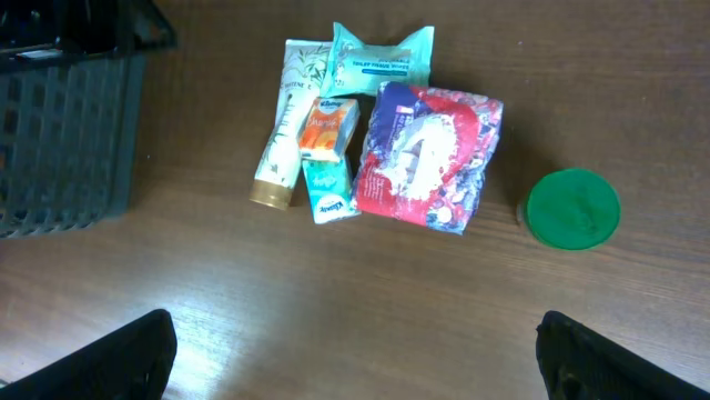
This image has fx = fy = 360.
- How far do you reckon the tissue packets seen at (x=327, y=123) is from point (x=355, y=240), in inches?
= 5.4
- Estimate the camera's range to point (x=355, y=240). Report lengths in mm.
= 426
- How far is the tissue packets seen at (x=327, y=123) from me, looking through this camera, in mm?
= 401
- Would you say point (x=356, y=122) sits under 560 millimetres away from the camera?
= Yes
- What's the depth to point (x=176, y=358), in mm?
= 500
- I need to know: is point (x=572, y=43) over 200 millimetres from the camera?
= Yes
